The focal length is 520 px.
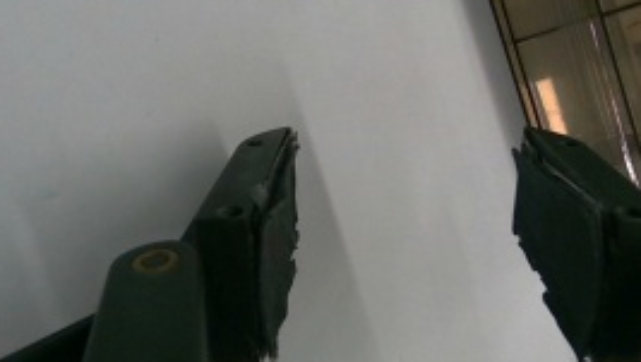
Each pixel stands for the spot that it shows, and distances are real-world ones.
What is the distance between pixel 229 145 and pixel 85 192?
0.031 m

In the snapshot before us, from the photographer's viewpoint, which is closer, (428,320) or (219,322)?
(219,322)

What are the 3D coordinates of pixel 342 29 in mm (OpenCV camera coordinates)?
(6, -42, 143)

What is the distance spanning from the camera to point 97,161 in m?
0.100

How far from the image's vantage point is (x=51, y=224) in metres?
0.094

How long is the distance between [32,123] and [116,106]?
0.048ft

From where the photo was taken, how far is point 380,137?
5.82 inches

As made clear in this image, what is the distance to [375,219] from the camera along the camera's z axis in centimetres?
14.3

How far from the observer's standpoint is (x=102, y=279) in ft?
0.324

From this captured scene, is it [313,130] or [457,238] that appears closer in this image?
[313,130]

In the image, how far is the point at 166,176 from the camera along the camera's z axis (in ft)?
0.354

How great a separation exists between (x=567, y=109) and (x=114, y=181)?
16.0 cm

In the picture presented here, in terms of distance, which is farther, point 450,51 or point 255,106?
point 450,51

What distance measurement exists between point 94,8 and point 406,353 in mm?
113

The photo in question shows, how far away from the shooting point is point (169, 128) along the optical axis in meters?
0.109

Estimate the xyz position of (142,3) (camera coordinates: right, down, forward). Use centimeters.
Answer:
(-3.6, -3.7, 10.8)

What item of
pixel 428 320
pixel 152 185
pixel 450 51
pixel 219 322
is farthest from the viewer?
pixel 450 51

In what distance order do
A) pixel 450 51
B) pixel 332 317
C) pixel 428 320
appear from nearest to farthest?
pixel 332 317 < pixel 428 320 < pixel 450 51

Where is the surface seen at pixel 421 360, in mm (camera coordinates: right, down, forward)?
(28, 50, 148)

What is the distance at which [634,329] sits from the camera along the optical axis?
2.78 inches

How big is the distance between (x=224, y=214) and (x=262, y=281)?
0.011 meters

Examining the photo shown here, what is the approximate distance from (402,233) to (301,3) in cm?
6.9

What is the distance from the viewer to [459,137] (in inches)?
6.77
